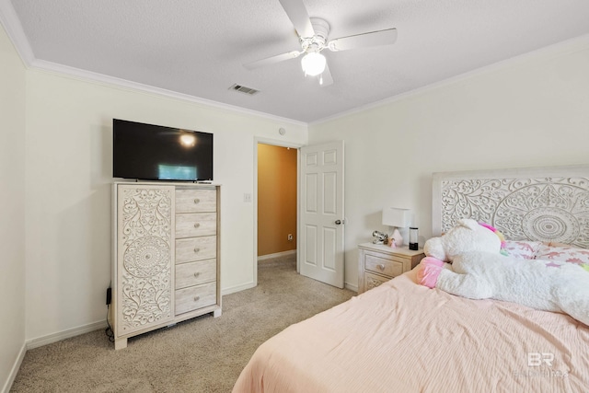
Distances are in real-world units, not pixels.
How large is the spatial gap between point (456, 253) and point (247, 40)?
230 centimetres

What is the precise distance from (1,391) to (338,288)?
3.10 meters

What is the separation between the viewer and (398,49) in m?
2.00

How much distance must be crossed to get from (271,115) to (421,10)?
7.84 ft

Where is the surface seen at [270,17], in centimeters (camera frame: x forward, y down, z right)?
(164, -116, -16)

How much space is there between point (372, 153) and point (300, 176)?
1244 mm

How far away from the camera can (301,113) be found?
142 inches

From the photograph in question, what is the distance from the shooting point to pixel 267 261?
15.8 feet

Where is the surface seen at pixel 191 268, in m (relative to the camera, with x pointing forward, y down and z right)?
(2.51, 0.71, -1.02)

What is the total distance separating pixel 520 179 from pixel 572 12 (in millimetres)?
1139

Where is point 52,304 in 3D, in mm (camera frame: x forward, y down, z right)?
(2250, 959, -2151)

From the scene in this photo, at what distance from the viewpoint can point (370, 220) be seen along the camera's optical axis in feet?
10.7

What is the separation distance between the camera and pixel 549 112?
2.02m

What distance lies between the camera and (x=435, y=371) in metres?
0.92

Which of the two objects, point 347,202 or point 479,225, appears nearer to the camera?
point 479,225

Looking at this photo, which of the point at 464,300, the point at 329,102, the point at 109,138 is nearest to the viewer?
the point at 464,300

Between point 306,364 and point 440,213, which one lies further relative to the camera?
point 440,213

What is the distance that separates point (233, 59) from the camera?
2.16 metres

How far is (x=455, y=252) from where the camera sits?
201cm

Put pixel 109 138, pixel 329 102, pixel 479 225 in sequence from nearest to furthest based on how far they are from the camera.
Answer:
pixel 479 225
pixel 109 138
pixel 329 102

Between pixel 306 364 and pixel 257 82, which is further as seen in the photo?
pixel 257 82

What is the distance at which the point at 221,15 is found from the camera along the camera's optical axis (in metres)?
1.62

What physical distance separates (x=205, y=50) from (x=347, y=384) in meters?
2.33
